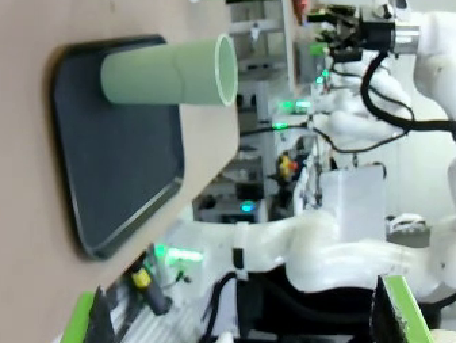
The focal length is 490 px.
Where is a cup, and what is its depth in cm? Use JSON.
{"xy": [184, 72], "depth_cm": 57.4}
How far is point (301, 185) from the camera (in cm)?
264.8
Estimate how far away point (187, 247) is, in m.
1.11
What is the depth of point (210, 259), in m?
1.09
